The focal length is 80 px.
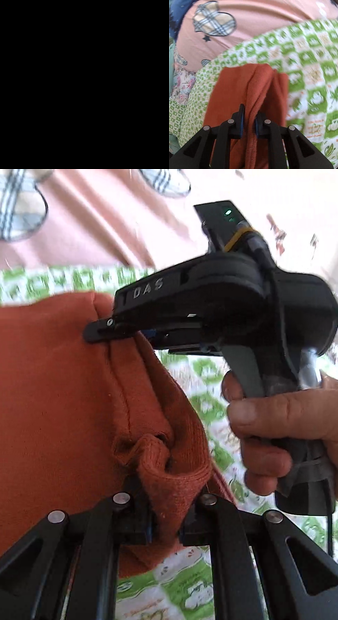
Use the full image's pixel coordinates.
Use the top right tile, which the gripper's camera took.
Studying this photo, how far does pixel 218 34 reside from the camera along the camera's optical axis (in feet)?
0.811

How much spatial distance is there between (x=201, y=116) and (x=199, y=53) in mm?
346

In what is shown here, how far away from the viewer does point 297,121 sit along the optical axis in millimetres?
113

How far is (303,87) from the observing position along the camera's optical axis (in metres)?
0.123

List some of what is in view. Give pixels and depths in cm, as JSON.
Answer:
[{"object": "green-checked bedspread", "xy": [314, 77], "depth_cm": 11.4}]

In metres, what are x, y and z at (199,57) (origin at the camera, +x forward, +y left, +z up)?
(0.392, 0.329, 0.170)

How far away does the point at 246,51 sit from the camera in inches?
10.21

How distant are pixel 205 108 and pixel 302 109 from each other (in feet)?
1.181

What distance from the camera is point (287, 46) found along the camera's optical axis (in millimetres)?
181

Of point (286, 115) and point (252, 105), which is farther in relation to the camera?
point (286, 115)

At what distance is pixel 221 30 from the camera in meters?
0.235

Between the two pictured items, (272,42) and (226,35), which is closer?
(272,42)

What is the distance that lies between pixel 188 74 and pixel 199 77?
0.721 ft

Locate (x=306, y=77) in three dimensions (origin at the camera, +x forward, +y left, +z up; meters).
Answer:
(0.124, -0.098, 0.013)

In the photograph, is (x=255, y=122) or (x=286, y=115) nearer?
(x=255, y=122)

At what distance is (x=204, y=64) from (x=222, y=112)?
0.437 meters

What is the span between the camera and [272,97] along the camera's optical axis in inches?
4.89

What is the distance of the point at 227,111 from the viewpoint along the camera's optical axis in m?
0.163
